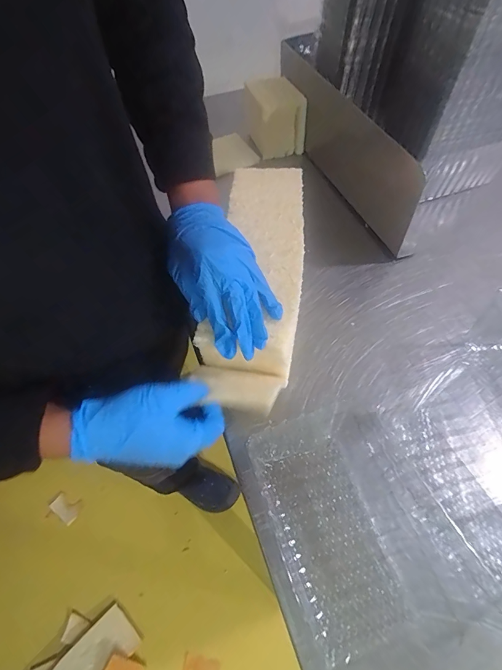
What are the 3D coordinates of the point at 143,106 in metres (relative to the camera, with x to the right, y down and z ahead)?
(-0.106, -0.225, 0.363)

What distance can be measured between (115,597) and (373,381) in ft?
3.397

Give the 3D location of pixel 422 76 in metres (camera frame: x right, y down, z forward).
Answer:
(0.241, -0.364, 0.518)

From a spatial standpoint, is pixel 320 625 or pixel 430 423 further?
pixel 430 423

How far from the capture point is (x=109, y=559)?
1.084m

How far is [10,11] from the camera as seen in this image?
301 mm

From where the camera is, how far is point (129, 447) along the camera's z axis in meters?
0.317

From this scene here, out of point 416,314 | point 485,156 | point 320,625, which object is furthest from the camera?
point 485,156

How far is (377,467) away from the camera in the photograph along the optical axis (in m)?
0.405

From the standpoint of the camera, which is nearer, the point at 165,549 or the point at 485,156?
the point at 485,156

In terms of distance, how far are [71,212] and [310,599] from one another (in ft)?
1.440

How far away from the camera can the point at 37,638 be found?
0.966 meters

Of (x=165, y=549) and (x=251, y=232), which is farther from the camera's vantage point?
(x=165, y=549)

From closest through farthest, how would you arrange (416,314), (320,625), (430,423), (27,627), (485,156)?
(320,625), (430,423), (416,314), (485,156), (27,627)

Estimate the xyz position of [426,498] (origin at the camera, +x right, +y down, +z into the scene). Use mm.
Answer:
(185, 173, 390)

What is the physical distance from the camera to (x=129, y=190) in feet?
1.238

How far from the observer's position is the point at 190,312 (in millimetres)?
394

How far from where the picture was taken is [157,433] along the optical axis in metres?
0.327

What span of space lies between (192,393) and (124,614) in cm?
100.6

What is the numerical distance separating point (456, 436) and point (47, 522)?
1.178 meters

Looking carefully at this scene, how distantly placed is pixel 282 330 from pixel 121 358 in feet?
0.559

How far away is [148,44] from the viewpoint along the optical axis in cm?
34.4

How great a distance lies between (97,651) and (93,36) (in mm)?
1283
